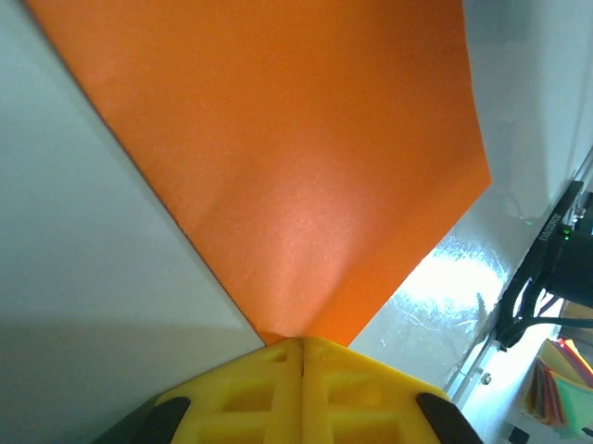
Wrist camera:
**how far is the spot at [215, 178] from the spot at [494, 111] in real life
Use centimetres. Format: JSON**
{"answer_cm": 13.7}

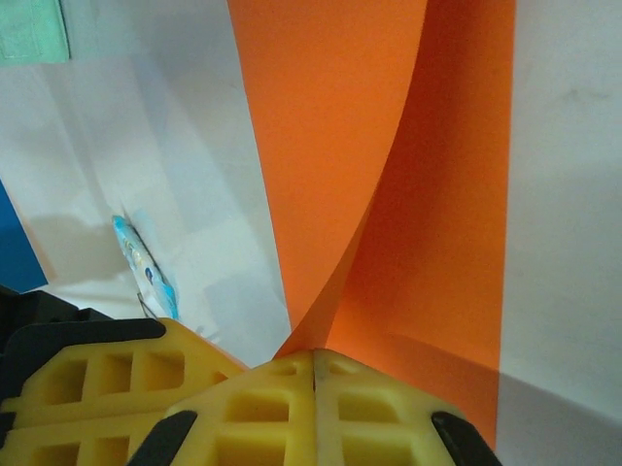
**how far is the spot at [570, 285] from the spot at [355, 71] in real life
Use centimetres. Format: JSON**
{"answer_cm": 7.1}

